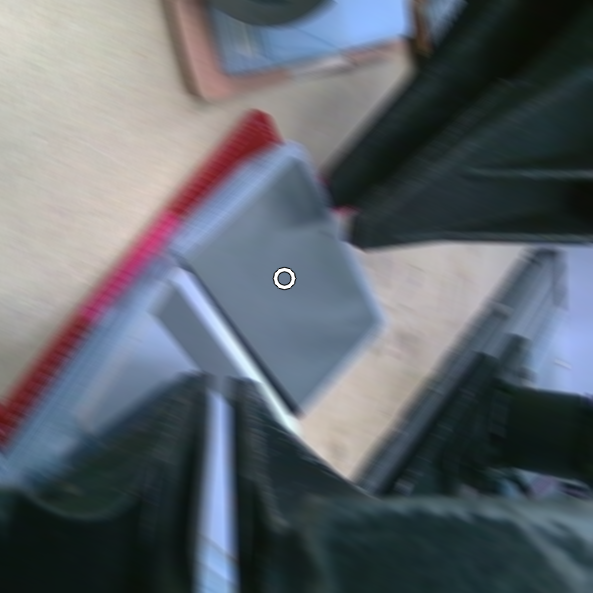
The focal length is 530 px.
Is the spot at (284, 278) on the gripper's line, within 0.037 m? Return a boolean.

True

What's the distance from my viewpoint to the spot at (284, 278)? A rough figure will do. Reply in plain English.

The camera's distance to the spot at (284, 278) comes out to 0.19 m.

